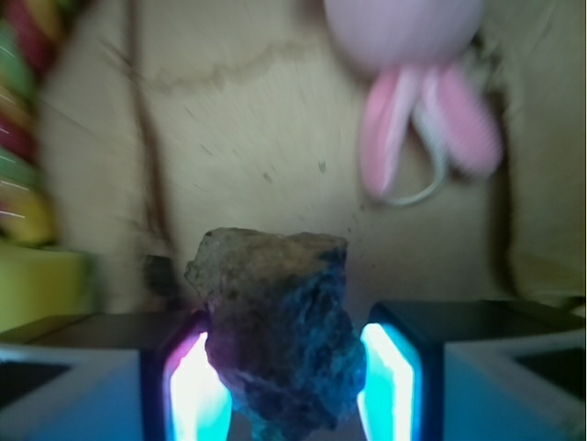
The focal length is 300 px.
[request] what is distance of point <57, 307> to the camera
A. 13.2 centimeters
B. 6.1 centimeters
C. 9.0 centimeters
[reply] C
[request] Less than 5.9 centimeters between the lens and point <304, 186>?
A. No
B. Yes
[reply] A
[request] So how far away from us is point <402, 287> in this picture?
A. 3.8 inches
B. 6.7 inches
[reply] A
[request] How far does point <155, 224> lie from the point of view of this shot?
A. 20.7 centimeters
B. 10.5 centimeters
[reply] B
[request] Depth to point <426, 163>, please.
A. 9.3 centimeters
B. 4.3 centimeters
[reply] A
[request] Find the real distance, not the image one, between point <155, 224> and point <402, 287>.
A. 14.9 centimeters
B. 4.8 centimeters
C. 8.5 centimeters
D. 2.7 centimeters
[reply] C
